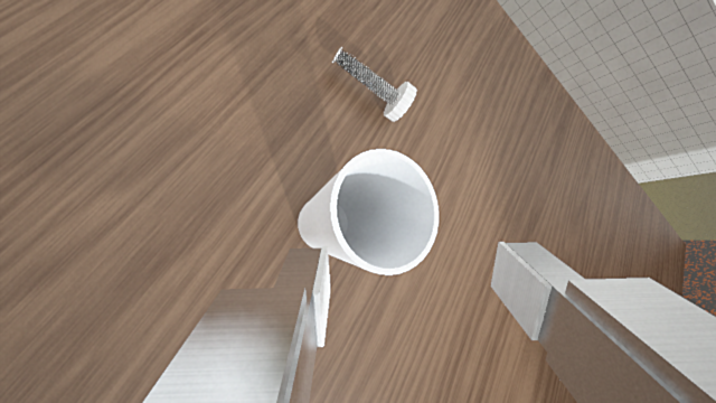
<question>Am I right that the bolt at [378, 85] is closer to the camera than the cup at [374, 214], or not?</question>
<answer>No</answer>
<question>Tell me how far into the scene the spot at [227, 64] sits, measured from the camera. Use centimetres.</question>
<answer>The depth is 22.8 centimetres.</answer>
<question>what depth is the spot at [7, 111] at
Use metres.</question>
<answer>About 0.168 metres.</answer>
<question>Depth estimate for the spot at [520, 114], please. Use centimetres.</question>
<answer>39.7 centimetres from the camera.</answer>
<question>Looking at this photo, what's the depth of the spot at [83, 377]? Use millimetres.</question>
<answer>It's 166 millimetres away.</answer>
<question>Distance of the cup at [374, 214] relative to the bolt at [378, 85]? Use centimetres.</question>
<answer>Somewhere around 13.1 centimetres.</answer>
